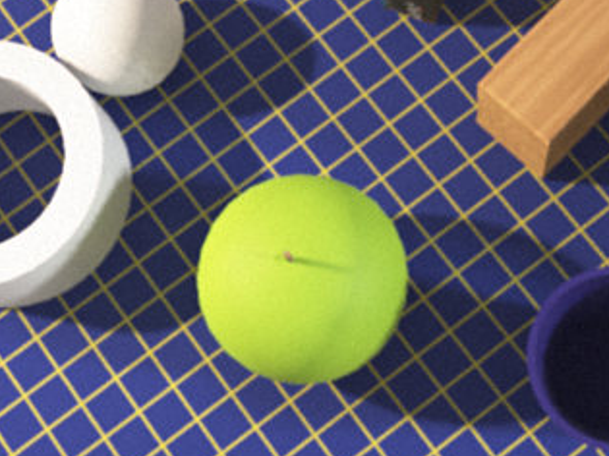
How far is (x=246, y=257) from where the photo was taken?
481mm

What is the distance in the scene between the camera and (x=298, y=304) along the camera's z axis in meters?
0.475

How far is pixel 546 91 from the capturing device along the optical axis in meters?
0.504

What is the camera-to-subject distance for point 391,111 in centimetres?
56.6

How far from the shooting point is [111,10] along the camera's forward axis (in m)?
0.532

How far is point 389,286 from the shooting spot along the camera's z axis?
489 mm

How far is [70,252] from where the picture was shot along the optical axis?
533mm

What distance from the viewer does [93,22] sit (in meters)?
0.532

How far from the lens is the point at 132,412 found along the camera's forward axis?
0.550m
